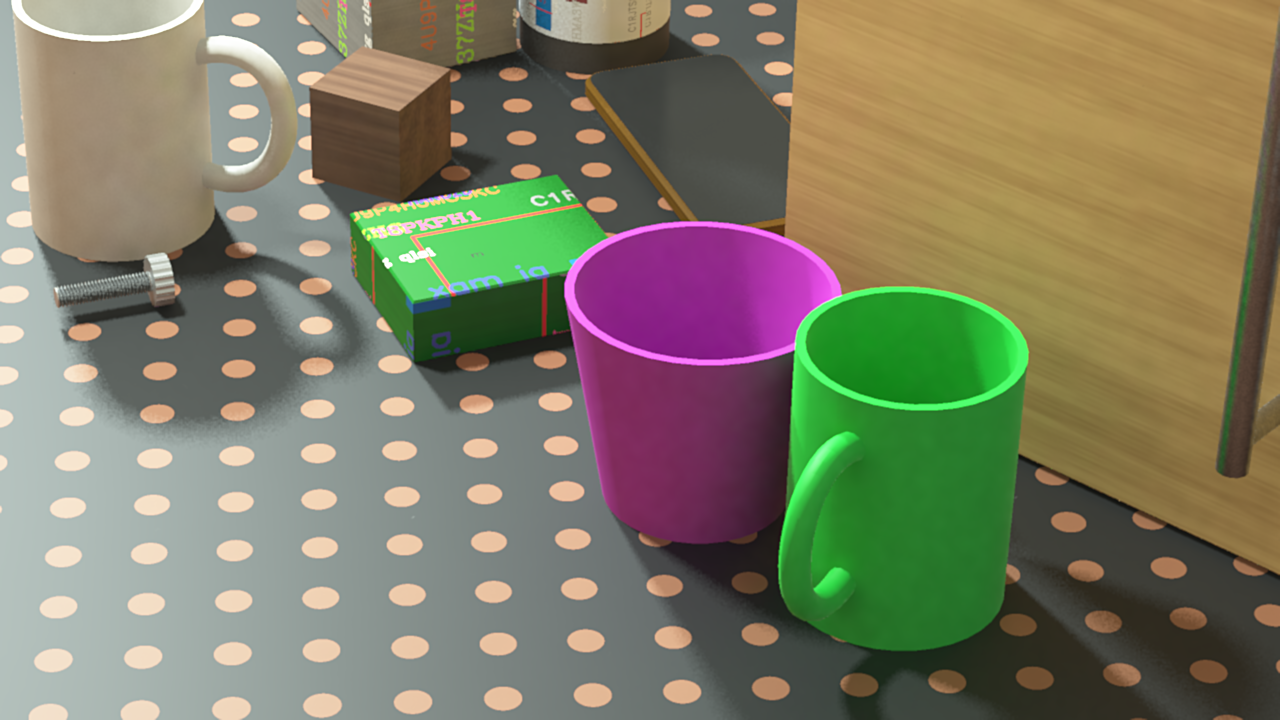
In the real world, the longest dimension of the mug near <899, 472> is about 12 centimeters.
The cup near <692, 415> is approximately 7 centimeters in width.
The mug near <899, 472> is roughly 7 centimeters across.
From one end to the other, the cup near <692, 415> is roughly 11 centimeters.
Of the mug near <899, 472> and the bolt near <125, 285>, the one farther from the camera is the bolt.
